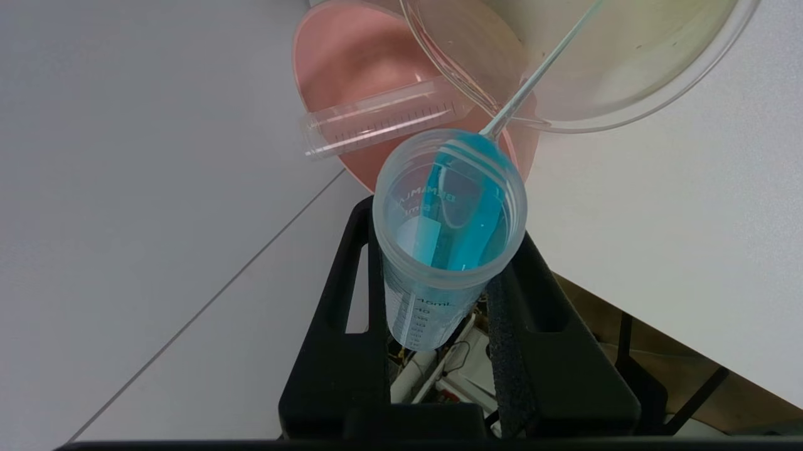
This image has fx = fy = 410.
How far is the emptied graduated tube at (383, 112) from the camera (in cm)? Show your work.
Actual size: about 2.9 cm
Endpoints: (379, 94), (391, 138)
Size in pixels = sqrt((391 - 379)^2 + (138 - 94)^2) = 46 px
Depth = focal length * actual size / size in pixels = 410 * 2.9 / 46 = 25.8 cm
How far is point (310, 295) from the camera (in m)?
0.527
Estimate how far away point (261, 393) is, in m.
0.543
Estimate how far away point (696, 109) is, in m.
0.191
